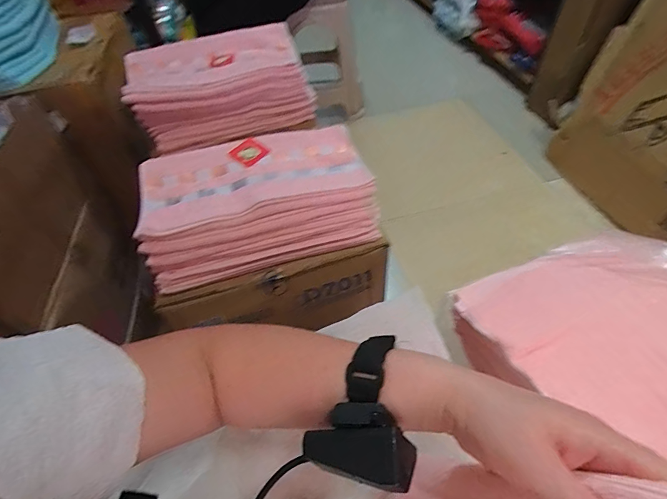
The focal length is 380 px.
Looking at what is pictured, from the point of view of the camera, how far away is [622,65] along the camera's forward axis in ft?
3.544

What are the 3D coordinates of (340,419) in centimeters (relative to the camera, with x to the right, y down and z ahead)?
(0.4, 11.2, 25.1)

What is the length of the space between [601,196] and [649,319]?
850mm

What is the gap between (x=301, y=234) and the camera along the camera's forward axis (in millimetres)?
561

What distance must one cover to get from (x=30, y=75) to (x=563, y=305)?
108.8 centimetres

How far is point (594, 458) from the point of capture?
199 mm

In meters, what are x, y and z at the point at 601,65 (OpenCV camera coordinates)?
(0.808, -0.554, 1.150)

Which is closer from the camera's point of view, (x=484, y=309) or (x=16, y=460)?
(x=16, y=460)

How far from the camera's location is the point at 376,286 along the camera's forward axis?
670mm

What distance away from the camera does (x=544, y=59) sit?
4.674 feet

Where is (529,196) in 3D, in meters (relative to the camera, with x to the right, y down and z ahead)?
(0.661, -0.180, 1.286)

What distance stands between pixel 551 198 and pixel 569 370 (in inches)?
37.64

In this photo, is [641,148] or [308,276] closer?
[308,276]

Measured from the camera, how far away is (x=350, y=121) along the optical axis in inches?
61.77

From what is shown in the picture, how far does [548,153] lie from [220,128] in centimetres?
114.6

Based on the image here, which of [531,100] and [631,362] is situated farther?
[531,100]

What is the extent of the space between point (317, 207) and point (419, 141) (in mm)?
1090

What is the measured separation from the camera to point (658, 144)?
3.355ft

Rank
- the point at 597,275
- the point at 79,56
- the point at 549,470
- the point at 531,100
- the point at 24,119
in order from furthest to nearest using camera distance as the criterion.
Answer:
the point at 531,100 → the point at 79,56 → the point at 24,119 → the point at 597,275 → the point at 549,470

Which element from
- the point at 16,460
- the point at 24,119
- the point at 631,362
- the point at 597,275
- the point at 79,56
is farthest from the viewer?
the point at 79,56

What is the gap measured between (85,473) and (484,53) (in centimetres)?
211.4

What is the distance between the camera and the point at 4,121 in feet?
2.256

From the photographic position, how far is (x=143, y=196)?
0.578 meters
